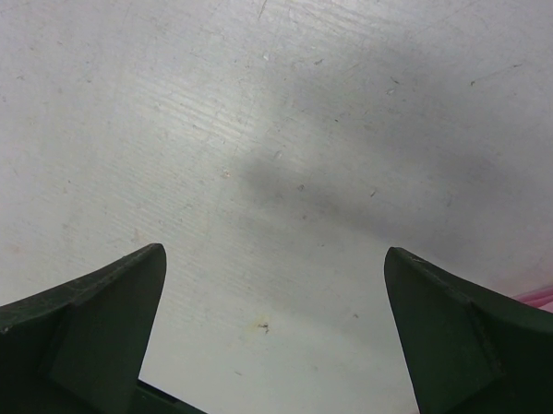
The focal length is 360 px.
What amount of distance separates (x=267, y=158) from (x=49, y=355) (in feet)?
0.458

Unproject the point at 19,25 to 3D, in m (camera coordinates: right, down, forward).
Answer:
(-0.138, -0.098, 0.196)

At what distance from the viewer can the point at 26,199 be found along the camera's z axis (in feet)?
0.787

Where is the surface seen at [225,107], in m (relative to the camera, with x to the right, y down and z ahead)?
(-0.026, -0.052, 0.189)

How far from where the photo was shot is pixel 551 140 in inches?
6.46

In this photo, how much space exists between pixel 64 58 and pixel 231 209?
12.2 cm

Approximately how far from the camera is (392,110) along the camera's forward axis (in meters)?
0.173

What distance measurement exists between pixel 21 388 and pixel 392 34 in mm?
176

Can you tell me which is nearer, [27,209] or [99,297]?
[99,297]

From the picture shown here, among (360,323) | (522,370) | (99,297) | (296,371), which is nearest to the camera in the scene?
(522,370)

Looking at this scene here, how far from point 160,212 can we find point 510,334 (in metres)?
0.193

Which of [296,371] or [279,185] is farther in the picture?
[296,371]

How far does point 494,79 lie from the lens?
0.160 m

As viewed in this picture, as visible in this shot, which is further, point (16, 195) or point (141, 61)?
point (16, 195)

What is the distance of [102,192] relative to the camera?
22.5cm

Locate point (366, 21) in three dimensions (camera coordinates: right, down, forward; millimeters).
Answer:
(40, -83, 162)

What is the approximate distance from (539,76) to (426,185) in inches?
2.62

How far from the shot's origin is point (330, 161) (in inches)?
7.44

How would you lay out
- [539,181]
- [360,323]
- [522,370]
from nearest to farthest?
1. [522,370]
2. [539,181]
3. [360,323]

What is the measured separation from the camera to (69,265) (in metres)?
0.254

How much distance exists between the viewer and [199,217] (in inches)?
8.55

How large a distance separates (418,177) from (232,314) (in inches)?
5.71

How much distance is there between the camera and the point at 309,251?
21.1 cm
